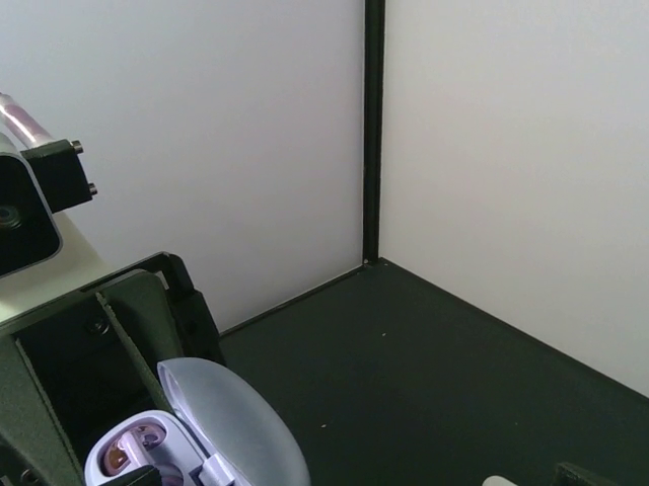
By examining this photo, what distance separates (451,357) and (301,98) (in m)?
0.545

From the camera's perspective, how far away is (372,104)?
0.919 meters

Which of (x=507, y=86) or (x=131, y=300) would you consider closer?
(x=131, y=300)

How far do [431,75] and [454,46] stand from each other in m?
0.070

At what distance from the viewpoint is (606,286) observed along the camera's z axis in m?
0.665

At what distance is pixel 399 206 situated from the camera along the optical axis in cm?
98.1

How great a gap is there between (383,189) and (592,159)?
0.460 m

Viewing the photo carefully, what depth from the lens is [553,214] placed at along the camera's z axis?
2.290 ft

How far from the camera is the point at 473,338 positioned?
794mm

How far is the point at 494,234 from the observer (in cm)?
80.1

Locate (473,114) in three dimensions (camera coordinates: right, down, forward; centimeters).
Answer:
(26.1, -22.5, 75.8)

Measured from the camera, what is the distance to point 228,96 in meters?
0.736

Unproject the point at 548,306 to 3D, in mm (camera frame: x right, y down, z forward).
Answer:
(399, 113, 762)

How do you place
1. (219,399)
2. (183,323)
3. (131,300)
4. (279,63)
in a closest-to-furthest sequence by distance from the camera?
(219,399), (131,300), (183,323), (279,63)

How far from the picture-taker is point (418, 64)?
2.688ft

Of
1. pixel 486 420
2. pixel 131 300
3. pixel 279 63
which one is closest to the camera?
pixel 131 300

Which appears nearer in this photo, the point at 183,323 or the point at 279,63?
the point at 183,323

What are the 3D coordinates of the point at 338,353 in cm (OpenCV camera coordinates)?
(2.5, 19.6, 77.3)

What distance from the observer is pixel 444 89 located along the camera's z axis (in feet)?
2.588

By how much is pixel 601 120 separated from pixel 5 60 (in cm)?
77.9

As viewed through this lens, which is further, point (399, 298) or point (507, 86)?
point (399, 298)

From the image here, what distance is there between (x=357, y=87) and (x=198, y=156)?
365 mm

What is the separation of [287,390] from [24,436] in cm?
60.4
